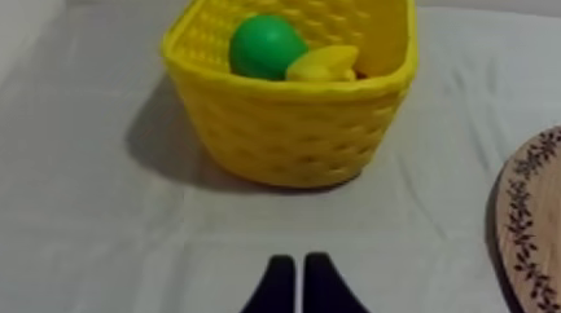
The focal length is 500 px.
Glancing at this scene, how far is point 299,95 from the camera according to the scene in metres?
0.313

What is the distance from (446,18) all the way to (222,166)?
0.388 m

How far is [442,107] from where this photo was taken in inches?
18.56

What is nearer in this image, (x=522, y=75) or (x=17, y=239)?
(x=17, y=239)

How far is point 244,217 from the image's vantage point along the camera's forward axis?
372 mm

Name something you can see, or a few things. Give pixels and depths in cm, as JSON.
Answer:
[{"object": "green fruit", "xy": [267, 44], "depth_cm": 42.6}, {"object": "yellow basket", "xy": [294, 131], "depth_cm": 33.9}]

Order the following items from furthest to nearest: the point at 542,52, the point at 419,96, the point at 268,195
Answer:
the point at 542,52 > the point at 419,96 > the point at 268,195

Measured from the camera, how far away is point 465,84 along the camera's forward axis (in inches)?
19.64

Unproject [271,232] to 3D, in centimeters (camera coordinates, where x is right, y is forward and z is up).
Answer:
(-0.7, 36.2, -5.5)

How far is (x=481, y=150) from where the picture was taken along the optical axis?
42.3cm

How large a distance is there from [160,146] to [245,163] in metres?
0.102

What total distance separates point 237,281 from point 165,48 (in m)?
0.171

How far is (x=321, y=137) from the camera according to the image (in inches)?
13.55

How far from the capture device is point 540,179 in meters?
0.381

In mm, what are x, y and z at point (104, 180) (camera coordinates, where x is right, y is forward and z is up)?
(-148, 404, -21)

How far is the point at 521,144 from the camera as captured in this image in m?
0.428

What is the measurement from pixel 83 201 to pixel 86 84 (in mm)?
175

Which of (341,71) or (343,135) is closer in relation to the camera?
(343,135)
